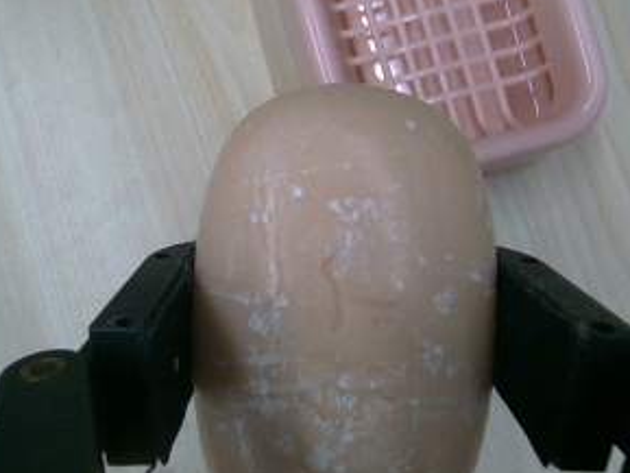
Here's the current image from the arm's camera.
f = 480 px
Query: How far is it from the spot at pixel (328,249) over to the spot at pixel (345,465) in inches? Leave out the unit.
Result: 1.2
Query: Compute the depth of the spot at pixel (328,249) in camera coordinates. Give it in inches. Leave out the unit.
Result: 2.7
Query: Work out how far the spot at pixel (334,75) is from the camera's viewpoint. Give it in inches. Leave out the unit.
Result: 5.6
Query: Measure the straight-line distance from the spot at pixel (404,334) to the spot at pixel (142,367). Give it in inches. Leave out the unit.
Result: 1.5
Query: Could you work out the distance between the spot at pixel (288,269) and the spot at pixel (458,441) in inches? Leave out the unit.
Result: 1.5
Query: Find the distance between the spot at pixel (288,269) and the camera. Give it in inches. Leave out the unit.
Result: 2.8
